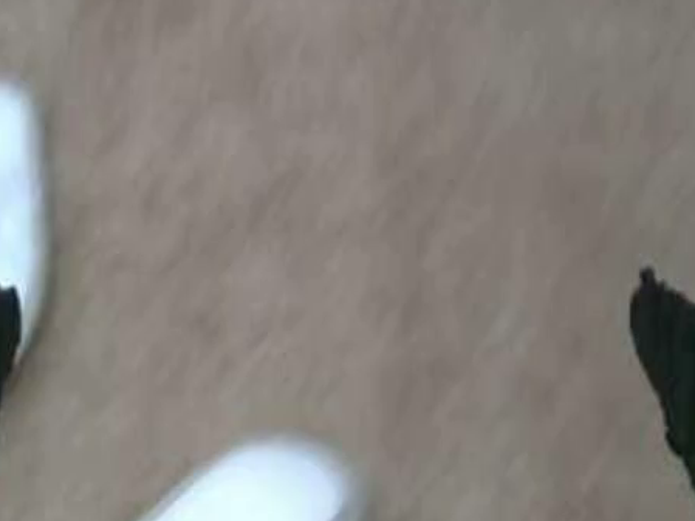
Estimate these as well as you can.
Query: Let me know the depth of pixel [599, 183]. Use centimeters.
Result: 51.4 centimeters
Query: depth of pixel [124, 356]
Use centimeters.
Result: 43.5 centimeters
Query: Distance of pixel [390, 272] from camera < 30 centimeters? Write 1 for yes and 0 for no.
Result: 0
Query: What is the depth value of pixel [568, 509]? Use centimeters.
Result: 37.2 centimeters
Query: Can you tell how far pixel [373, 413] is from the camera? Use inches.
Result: 16.1 inches
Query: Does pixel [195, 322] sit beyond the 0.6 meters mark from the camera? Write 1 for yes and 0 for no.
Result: 0
